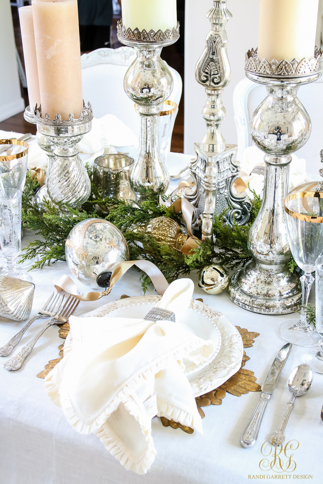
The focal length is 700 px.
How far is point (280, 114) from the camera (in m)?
1.284
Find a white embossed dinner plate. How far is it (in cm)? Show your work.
Pixel: (199, 327)
Edge pixels: (113, 301), (239, 364)
Span in pixels = √((239 − 113)² + (364 − 301)²) = 141 px
True span ≈ 25.5 cm
Depth = focal length × true span / span in pixels = 700 × 25.5 / 141 = 126.6 cm
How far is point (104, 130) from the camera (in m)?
2.018
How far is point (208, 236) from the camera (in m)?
1.493
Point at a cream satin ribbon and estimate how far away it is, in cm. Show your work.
Pixel: (114, 278)
Edge pixels: (56, 289), (161, 273)
Span in pixels = √((161 − 56)² + (289 − 273)²) = 106 px
True span ≈ 21.2 cm
Depth = focal length × true span / span in pixels = 700 × 21.2 / 106 = 140.0 cm
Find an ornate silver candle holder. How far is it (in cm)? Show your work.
Pixel: (149, 102)
Edge pixels: (145, 31), (148, 196)
Span in pixels = √((148 − 145)² + (196 − 31)²) = 165 px
True span ≈ 35.8 cm
Depth = focal length × true span / span in pixels = 700 × 35.8 / 165 = 151.9 cm
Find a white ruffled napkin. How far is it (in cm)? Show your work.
Pixel: (130, 377)
Edge pixels: (88, 432), (193, 283)
Span in pixels = √((193 − 88)² + (432 − 283)²) = 182 px
True span ≈ 29.1 cm
Depth = focal length × true span / span in pixels = 700 × 29.1 / 182 = 111.9 cm
